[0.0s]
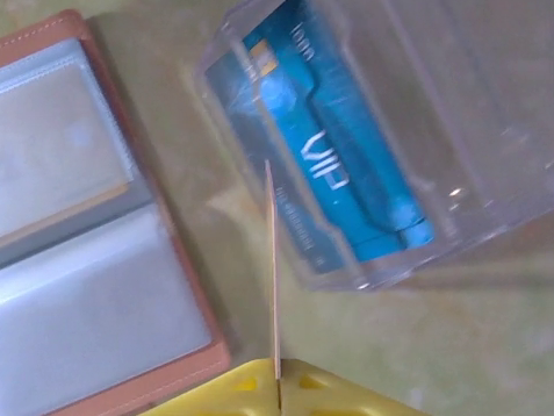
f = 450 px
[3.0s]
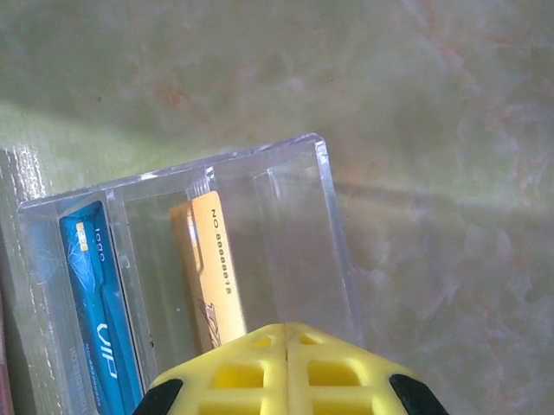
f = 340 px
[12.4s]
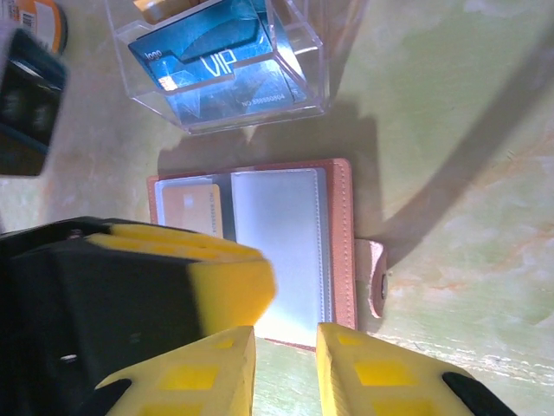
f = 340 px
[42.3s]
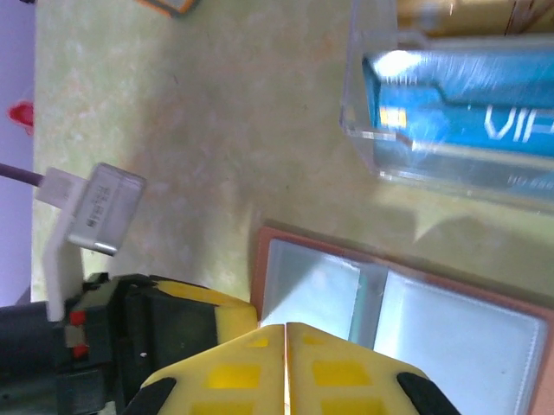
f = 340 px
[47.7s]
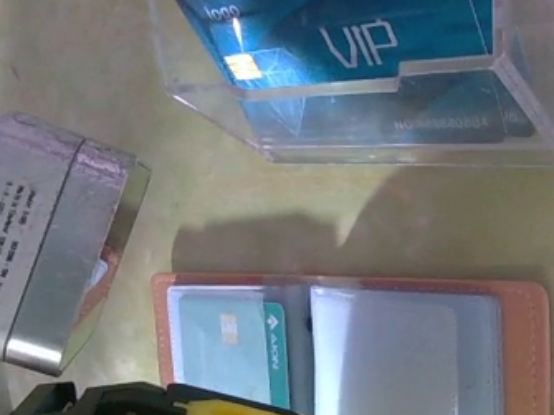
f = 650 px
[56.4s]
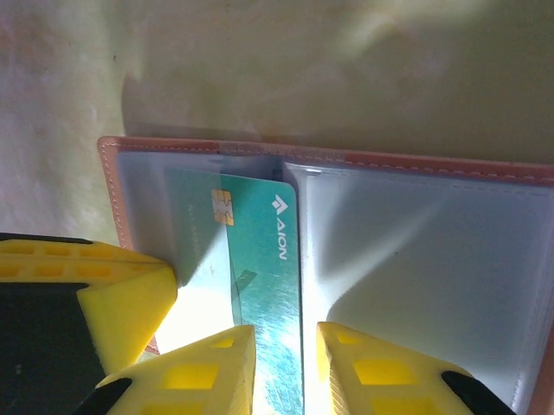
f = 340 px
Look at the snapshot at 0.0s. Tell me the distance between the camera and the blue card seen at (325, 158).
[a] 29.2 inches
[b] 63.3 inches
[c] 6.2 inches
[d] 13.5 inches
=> [c] 6.2 inches
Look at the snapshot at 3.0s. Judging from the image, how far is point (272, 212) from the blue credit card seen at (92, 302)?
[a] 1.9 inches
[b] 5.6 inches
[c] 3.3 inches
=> [c] 3.3 inches
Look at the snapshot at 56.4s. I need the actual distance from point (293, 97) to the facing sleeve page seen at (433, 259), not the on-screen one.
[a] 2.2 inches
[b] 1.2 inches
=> [a] 2.2 inches
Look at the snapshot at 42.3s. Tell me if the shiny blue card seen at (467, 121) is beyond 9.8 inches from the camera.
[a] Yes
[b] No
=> [b] No
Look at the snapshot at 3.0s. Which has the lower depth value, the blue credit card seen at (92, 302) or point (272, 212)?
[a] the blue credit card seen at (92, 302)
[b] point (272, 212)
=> [a] the blue credit card seen at (92, 302)
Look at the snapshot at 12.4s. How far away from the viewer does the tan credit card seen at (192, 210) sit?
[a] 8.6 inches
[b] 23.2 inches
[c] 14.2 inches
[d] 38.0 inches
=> [a] 8.6 inches
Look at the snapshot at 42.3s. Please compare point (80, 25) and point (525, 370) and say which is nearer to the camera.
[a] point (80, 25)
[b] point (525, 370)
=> [b] point (525, 370)
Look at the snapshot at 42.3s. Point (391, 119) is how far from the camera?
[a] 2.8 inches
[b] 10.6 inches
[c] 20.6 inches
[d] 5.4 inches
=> [d] 5.4 inches
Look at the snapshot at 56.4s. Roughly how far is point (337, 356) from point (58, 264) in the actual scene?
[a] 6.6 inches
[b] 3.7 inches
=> [b] 3.7 inches
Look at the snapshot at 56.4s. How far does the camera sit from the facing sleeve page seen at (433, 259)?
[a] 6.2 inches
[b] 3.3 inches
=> [b] 3.3 inches
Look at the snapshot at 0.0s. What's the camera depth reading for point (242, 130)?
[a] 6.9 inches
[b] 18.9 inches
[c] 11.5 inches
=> [a] 6.9 inches
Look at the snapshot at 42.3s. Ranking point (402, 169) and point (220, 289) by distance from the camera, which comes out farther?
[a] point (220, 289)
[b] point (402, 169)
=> [a] point (220, 289)
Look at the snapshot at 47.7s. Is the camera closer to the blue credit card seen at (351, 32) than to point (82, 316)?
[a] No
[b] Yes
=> [a] No
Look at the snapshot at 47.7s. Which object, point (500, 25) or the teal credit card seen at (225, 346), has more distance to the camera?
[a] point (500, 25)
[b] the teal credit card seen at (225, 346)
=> [b] the teal credit card seen at (225, 346)
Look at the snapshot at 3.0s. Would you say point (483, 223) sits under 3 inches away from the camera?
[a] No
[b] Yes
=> [a] No
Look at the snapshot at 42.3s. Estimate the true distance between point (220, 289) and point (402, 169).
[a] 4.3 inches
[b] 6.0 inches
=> [b] 6.0 inches
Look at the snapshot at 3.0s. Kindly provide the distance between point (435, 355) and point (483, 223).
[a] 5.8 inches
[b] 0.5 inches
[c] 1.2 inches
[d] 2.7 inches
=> [d] 2.7 inches
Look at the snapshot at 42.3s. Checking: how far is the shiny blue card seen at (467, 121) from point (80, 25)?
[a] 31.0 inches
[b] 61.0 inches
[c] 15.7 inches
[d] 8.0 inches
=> [c] 15.7 inches
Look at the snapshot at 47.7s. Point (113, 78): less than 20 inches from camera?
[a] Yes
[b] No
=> [a] Yes
